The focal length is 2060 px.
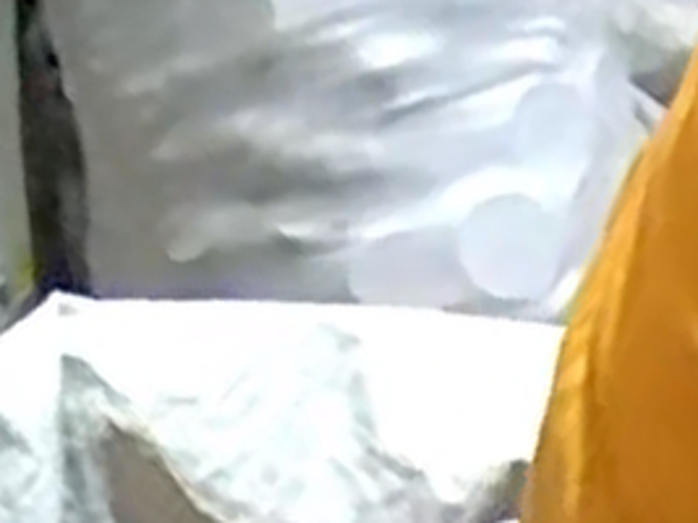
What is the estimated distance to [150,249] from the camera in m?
1.378

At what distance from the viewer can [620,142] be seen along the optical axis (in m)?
1.411

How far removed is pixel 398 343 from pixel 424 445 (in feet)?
0.115

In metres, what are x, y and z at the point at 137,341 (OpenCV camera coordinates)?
(-0.068, 0.026, 0.657)

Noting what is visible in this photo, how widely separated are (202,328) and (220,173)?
0.719 meters

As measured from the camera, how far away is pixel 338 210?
1.362 meters

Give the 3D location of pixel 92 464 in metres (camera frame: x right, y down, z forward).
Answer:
(-0.081, 0.064, 0.648)

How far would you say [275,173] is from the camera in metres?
1.373

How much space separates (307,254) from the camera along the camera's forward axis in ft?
4.454

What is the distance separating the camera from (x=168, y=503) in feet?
2.152

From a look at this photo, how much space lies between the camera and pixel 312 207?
1.364m

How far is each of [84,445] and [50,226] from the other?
99.3 cm

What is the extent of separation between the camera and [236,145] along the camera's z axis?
54.59 inches

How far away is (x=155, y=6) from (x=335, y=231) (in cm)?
18.9

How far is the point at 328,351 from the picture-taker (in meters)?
0.685

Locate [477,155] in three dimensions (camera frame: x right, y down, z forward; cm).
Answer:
(8.4, -7.0, 136.5)
